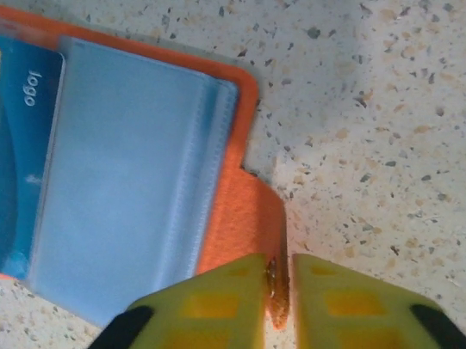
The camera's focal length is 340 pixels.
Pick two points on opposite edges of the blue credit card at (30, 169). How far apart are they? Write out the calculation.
Real span ≈ 7.7 cm
Endpoints: (30, 45), (30, 253)
Apparent span = 253 - 45 = 208 px
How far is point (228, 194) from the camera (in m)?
0.11
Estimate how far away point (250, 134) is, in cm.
10.7
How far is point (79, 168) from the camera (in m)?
0.12
